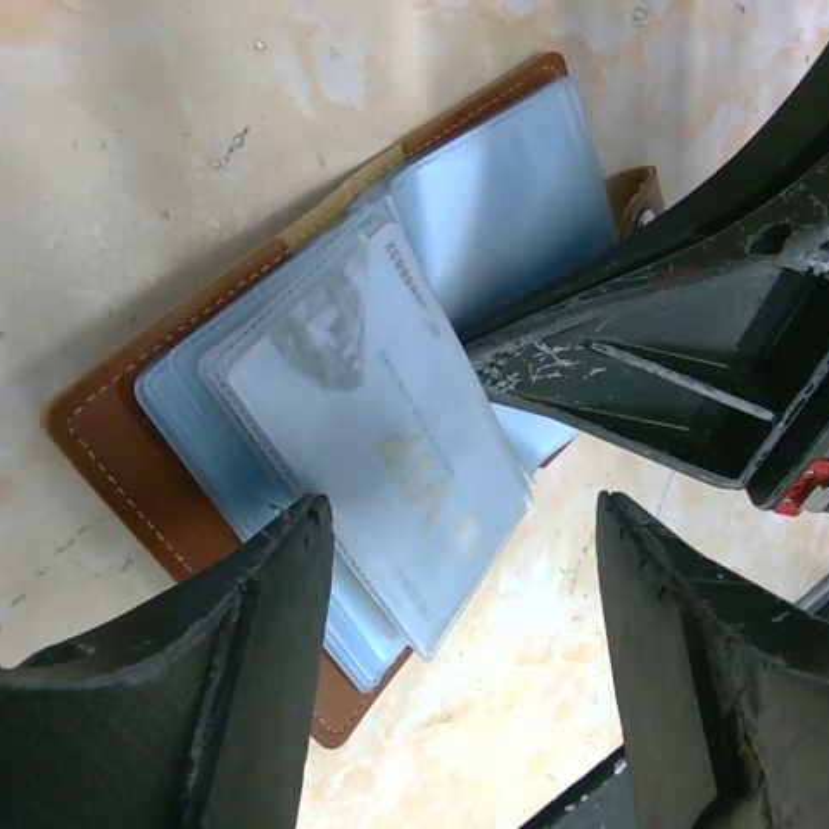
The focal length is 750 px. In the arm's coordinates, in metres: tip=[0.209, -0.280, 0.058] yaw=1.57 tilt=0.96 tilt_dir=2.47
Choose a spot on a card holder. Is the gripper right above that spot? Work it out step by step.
Card holder: at (106, 436)
Where the gripper would land: (380, 482)
Error right in the image ≈ -0.055 m
Error up in the image ≈ 0.016 m
Image right, in the arm's axes = (cos(yaw), sin(yaw)) = (cos(1.57), sin(1.57)) = (0.001, 1.000)
Image up, in the arm's axes = (-sin(yaw), cos(yaw)) = (-1.000, 0.001)
Move = error right × image right + error up × image up = -0.055 × (0.001, 1.000) + 0.016 × (-1.000, 0.001) = (-0.016, -0.055) m
New position = tip + move = (0.209, -0.280) + (-0.016, -0.055) = (0.193, -0.335) m
Distance to move = √((-0.016)² + (-0.055)²) = 0.057 m
Lined up (within 0.02 m)? 0.057 ≥ 0.02, so no
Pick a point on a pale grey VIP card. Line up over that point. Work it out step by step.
Pale grey VIP card: at (344, 380)
Where the gripper would land: (380, 482)
Error right in the image ≈ -0.010 m
Error up in the image ≈ 0.024 m
Image right, in the arm's axes = (cos(yaw), sin(yaw)) = (cos(1.57), sin(1.57)) = (0.001, 1.000)
Image up, in the arm's axes = (-sin(yaw), cos(yaw)) = (-1.000, 0.001)
Move = error right × image right + error up × image up = -0.010 × (0.001, 1.000) + 0.024 × (-1.000, 0.001) = (-0.024, -0.010) m
New position = tip + move = (0.209, -0.280) + (-0.024, -0.010) = (0.185, -0.290) m
Distance to move = √((-0.024)² + (-0.010)²) = 0.026 m
Lined up already (within 0.02 m)? 0.026 ≥ 0.02, so no
